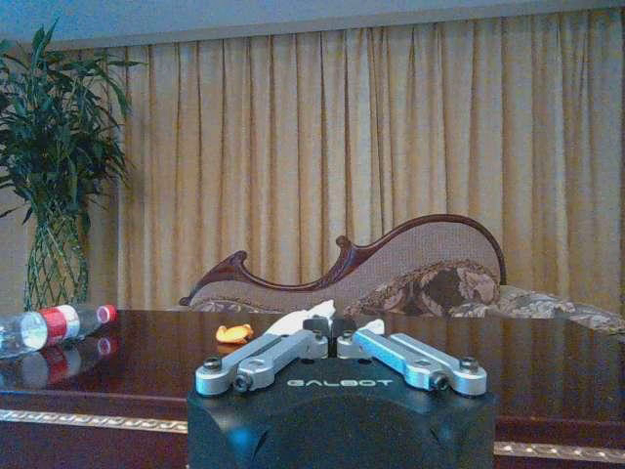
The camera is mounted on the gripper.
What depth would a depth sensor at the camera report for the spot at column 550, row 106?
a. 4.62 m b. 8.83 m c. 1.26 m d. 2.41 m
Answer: d
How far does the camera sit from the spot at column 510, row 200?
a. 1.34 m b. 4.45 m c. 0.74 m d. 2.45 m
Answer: d
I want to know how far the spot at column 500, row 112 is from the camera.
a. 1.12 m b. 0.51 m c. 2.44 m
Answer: c
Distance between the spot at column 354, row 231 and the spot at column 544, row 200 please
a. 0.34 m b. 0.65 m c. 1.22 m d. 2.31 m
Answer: c
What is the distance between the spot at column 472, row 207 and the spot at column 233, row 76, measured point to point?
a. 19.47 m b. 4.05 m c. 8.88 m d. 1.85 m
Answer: d
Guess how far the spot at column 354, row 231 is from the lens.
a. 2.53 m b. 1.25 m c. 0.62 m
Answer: a
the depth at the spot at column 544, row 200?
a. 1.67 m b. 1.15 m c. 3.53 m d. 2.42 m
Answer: d
